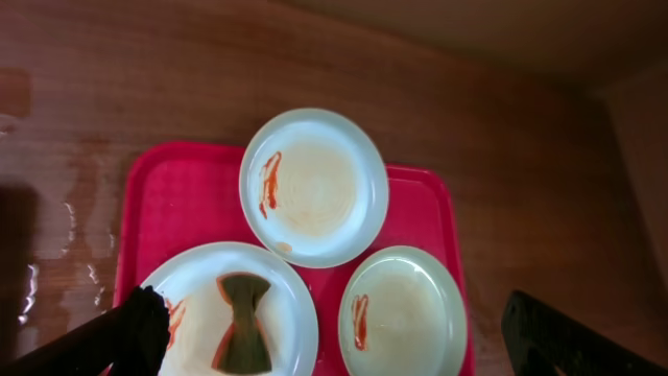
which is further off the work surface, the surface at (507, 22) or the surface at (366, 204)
the surface at (507, 22)
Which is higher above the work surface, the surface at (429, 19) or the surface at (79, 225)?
the surface at (429, 19)
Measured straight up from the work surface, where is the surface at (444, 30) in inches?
1.3 inches
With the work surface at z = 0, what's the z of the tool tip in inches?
11.2 inches
